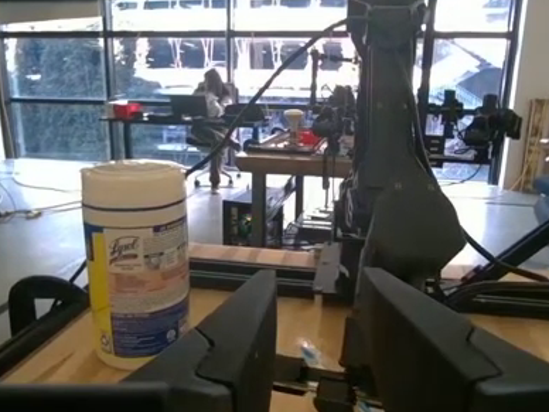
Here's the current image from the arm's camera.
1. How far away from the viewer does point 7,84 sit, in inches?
199.7 in
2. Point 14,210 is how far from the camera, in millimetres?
3784 mm
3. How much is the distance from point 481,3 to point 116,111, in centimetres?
352.6 cm
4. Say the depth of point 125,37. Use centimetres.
478.0 cm
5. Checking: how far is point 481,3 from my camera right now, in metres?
4.192 m
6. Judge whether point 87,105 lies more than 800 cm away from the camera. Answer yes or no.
No
